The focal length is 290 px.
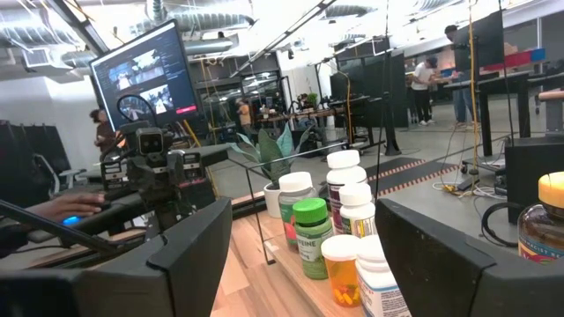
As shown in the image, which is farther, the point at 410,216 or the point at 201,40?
the point at 201,40

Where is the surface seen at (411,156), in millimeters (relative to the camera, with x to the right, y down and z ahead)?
(1780, -55, 3873)

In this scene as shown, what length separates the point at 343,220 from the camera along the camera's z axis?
0.404m

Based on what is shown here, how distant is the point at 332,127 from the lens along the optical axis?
4.727 m

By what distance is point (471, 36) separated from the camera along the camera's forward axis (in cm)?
213.4

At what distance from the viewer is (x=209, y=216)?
8.8 cm

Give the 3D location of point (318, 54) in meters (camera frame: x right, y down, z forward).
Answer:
(0.699, -1.940, 5.204)

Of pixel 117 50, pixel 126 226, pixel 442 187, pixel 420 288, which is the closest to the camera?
pixel 420 288

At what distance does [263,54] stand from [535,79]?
3.915 m

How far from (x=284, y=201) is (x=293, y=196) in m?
0.019

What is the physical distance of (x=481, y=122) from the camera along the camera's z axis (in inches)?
113.42

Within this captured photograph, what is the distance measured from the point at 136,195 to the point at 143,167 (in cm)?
44.4

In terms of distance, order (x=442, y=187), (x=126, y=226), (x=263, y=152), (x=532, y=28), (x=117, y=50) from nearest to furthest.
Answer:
(x=263, y=152) → (x=126, y=226) → (x=117, y=50) → (x=442, y=187) → (x=532, y=28)

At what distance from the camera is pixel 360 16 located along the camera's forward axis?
4816 millimetres

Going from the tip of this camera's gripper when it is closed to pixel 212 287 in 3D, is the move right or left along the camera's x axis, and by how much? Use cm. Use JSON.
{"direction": "left", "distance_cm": 3.1}

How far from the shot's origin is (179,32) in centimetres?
104.1

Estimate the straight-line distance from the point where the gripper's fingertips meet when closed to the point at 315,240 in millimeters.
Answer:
261

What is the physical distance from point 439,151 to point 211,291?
4245 millimetres

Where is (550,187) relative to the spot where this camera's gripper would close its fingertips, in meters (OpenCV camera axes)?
(0.186, 0.002, 0.096)

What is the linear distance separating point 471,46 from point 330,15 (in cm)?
304.4

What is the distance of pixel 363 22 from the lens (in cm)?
507.2

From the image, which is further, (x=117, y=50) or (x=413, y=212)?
(x=117, y=50)

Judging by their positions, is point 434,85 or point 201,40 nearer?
point 434,85

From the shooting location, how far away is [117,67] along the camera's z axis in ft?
4.001

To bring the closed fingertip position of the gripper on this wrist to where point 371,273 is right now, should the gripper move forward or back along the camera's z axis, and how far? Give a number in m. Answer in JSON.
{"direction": "forward", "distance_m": 0.145}

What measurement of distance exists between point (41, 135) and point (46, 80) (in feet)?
2.939

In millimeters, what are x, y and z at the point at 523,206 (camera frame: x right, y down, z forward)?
(1513, 286, 1755)
